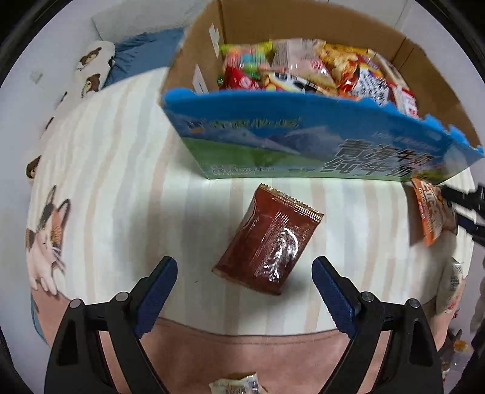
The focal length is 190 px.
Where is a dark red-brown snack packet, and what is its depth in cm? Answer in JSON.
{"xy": [270, 242], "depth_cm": 15.5}
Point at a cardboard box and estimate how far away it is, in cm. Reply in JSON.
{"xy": [303, 130], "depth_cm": 9.8}
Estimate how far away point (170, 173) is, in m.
0.169
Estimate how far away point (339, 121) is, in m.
0.085
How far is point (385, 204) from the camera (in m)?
0.157
